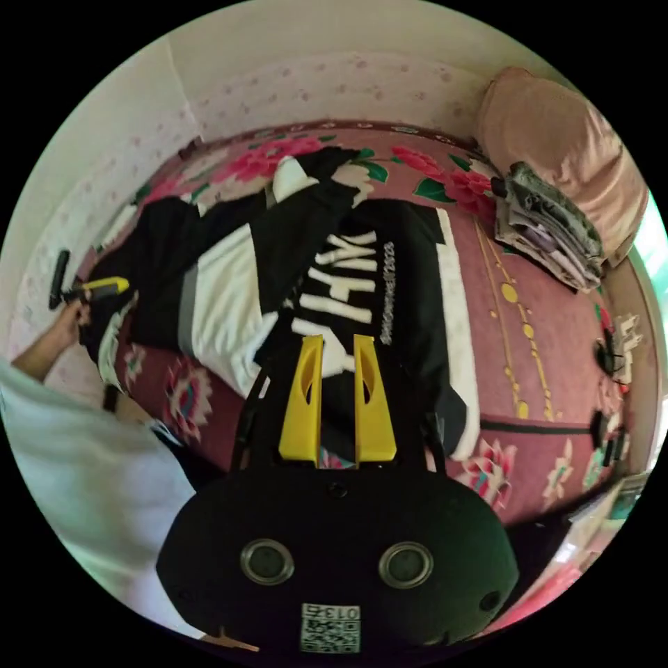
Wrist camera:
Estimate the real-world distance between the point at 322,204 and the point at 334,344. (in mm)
354 mm

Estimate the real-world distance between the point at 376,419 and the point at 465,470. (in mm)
347 mm

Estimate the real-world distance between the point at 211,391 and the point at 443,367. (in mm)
430 mm

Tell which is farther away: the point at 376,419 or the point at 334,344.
the point at 334,344

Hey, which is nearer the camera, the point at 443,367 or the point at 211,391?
the point at 443,367

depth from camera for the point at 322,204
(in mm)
414 mm

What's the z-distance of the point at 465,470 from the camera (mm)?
253 mm

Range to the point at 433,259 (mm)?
348 mm

